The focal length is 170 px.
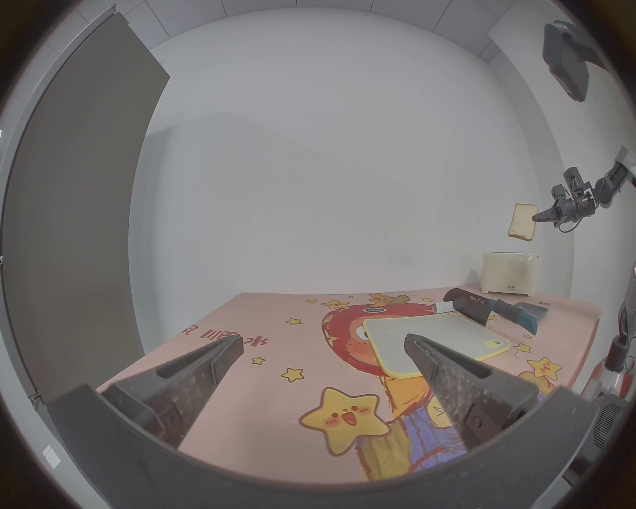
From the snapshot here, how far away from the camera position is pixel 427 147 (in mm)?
618

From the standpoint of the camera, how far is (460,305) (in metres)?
0.360

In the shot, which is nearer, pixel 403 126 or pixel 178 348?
pixel 178 348

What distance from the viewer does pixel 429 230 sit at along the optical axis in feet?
2.094

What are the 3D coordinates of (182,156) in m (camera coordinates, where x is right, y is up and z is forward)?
(-0.607, 0.442, 0.588)

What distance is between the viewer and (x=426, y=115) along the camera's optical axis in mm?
610

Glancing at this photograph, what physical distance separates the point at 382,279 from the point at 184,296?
0.817 meters

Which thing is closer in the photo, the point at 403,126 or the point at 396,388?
the point at 396,388

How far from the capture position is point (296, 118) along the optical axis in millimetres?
602

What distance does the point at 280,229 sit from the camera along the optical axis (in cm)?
61.4

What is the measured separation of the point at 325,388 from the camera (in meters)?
0.179

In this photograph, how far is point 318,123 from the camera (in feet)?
1.987

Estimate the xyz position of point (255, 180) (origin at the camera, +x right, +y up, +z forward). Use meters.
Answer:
(-0.233, 0.280, 0.604)

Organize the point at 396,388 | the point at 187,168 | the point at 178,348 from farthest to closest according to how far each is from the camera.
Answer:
the point at 187,168, the point at 178,348, the point at 396,388

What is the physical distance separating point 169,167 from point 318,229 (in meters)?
0.754

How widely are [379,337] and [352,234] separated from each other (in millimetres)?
399

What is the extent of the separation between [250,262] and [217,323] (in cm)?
29.8
